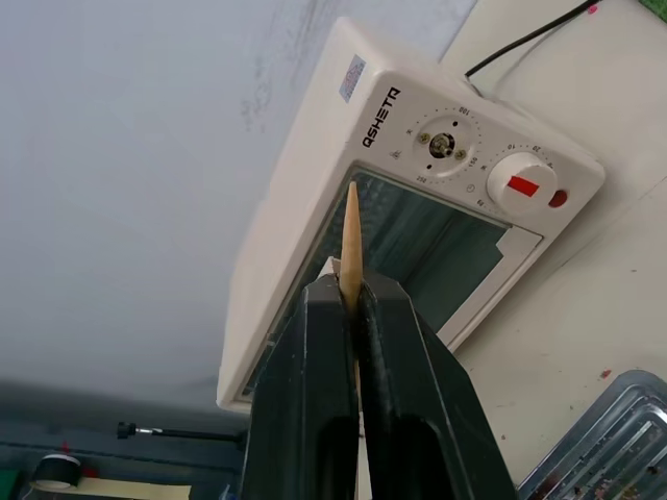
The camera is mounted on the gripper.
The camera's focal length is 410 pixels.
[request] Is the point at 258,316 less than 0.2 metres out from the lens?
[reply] Nope
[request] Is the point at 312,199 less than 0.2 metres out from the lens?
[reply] Nope
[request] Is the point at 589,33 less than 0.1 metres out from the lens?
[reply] Nope
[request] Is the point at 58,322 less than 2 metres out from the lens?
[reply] Yep
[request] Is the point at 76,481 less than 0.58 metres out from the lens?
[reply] Nope
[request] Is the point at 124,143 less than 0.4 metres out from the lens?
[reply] Nope
